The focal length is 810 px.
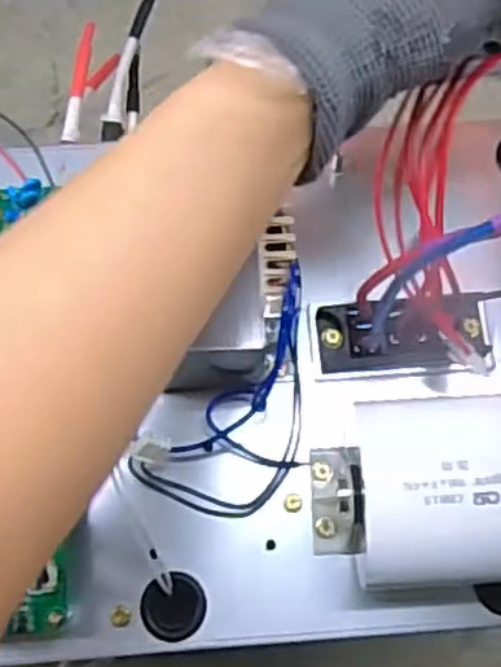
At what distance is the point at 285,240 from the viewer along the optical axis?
35.5 cm

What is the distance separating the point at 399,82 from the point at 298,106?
4.1 centimetres

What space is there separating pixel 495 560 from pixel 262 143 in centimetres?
19.2

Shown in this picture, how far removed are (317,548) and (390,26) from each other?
24.5cm

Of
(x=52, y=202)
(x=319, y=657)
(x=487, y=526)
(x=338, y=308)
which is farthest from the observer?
(x=319, y=657)

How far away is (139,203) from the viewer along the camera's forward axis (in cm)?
22.9

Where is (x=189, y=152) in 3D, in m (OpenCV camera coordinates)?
(-0.017, -0.052, 0.231)

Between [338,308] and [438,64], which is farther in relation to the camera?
[338,308]

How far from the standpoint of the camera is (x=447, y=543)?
0.318m

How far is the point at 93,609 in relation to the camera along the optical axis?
388 millimetres

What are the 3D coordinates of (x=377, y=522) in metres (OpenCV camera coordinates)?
(0.050, 0.073, 0.316)

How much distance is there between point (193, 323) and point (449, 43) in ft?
0.395

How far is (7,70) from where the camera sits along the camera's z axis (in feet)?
2.384

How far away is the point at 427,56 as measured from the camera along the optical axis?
0.831 ft

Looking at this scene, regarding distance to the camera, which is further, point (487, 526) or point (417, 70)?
point (487, 526)

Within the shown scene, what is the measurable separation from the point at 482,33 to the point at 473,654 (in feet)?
1.633

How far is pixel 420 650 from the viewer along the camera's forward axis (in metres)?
0.611

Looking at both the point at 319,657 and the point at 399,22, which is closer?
the point at 399,22

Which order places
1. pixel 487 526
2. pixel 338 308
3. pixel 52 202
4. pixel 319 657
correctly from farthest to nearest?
pixel 319 657, pixel 338 308, pixel 487 526, pixel 52 202

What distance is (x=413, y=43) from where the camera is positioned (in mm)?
248

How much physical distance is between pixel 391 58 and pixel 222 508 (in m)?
0.228

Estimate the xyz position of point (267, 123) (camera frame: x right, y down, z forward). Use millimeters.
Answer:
(5, -62, 236)

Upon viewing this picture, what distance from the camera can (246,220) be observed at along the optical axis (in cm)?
25.0
